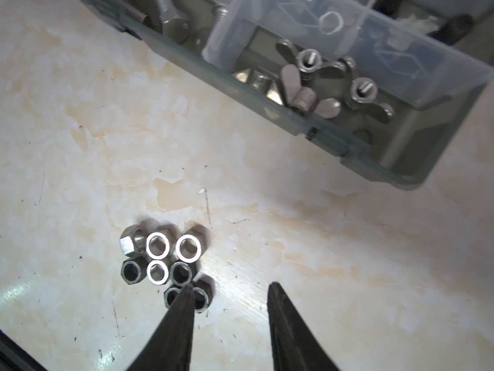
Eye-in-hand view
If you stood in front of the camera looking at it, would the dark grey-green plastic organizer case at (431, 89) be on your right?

no

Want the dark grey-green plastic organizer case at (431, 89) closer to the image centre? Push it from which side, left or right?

right

